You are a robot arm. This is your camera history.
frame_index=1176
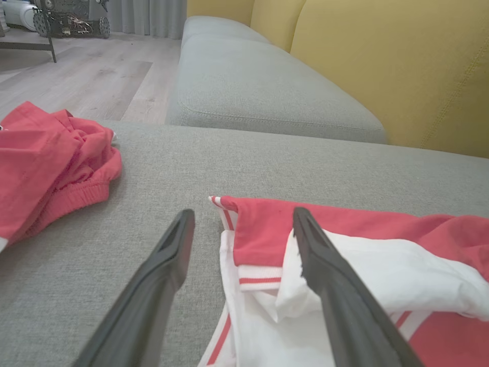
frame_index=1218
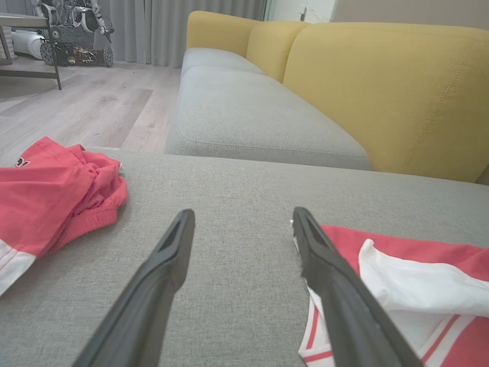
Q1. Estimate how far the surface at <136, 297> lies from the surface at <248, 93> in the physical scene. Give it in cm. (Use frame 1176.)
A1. distance from the surface at <248, 93> to the surface at <136, 297> is roughly 59.3 cm

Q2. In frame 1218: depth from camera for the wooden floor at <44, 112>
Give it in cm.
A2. The picture puts the wooden floor at <44, 112> at a depth of 144.0 cm.

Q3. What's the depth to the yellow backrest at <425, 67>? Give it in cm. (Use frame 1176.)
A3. Seen from the camera, the yellow backrest at <425, 67> lies at a depth of 60.7 cm.

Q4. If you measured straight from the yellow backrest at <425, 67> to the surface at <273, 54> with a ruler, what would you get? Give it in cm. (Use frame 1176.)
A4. The direct distance between the yellow backrest at <425, 67> and the surface at <273, 54> works out to 64.0 cm.

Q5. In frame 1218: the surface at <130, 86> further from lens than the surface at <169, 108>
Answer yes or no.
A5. yes

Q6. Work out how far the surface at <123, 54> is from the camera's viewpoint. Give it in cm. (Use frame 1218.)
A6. The estimated depth of the surface at <123, 54> from the camera is 325.9 cm.

